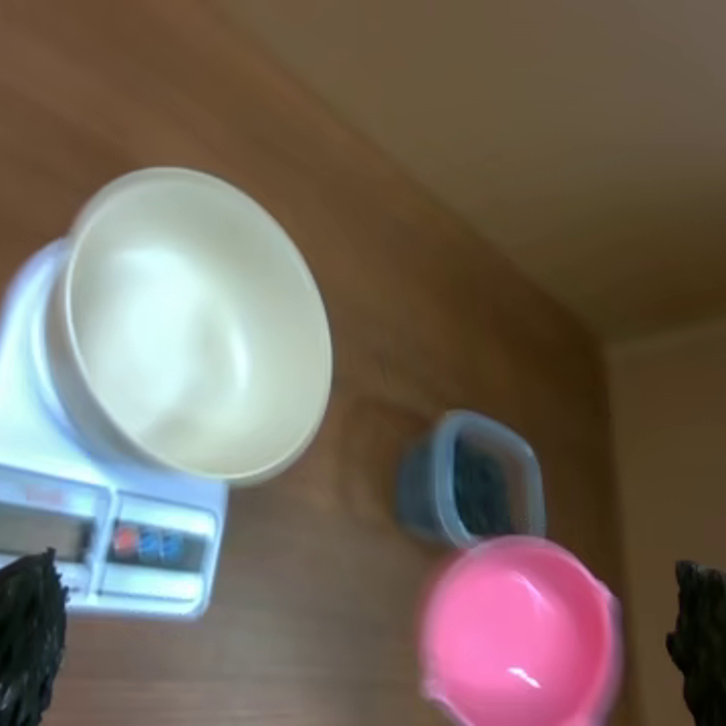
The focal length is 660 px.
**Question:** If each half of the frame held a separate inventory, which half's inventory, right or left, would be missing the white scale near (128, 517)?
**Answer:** right

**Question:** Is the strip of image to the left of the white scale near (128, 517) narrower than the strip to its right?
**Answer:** yes

